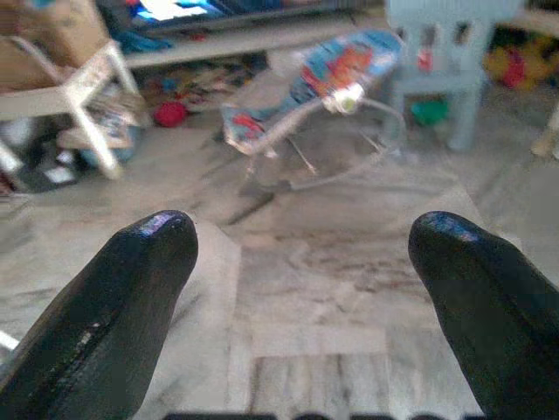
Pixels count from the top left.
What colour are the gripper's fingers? The gripper's fingers are black.
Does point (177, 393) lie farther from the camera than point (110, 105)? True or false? false
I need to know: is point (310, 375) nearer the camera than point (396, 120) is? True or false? true
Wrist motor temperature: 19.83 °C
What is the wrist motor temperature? 19.83 °C
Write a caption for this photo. A robot's gripper faces a cluttered room with a patterned baby bouncer on a marbled floor.
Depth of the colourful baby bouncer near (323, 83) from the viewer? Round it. about 123 cm
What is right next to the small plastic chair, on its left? A baby bouncer is next to the chair, on its left.
